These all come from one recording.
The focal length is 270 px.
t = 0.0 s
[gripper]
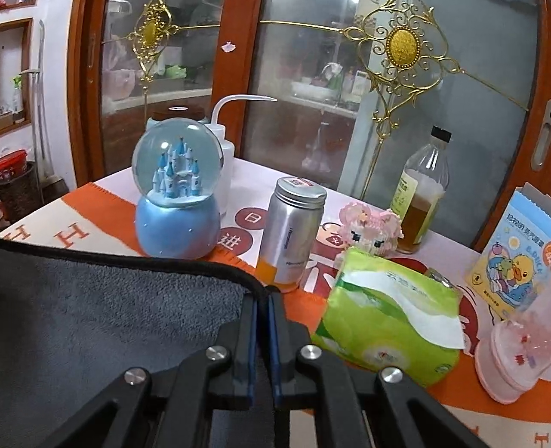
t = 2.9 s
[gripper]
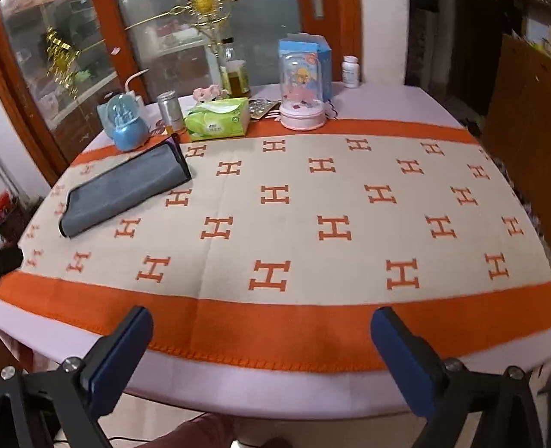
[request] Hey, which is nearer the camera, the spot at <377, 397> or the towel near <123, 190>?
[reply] The spot at <377, 397>, I think.
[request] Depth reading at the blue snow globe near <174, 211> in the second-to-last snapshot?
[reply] 25.2 centimetres or so.
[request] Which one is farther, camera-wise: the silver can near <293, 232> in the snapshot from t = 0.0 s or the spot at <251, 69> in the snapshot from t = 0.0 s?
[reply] the spot at <251, 69> in the snapshot from t = 0.0 s
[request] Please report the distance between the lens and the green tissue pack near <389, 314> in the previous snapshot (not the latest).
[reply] Approximately 18.8 centimetres.
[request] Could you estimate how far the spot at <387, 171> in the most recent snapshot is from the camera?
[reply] Depth: 44.8 centimetres.
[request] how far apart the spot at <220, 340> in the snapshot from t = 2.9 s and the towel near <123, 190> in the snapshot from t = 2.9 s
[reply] Around 37.8 centimetres, point to point.
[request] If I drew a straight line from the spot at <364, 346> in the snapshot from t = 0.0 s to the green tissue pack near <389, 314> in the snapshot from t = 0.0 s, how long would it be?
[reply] Straight line: 3.4 centimetres.
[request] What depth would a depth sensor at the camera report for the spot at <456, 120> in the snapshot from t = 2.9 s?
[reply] Its depth is about 58.1 centimetres.
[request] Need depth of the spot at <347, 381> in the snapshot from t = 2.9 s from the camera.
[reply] The camera is 23.7 centimetres from the spot at <347, 381> in the snapshot from t = 2.9 s.
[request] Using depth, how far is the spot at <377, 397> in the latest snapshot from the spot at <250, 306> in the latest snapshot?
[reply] They're about 18.6 centimetres apart.
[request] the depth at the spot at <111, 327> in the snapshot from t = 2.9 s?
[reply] It's roughly 29.3 centimetres from the lens.
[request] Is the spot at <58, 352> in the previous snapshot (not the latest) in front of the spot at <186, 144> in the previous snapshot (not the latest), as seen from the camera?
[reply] yes
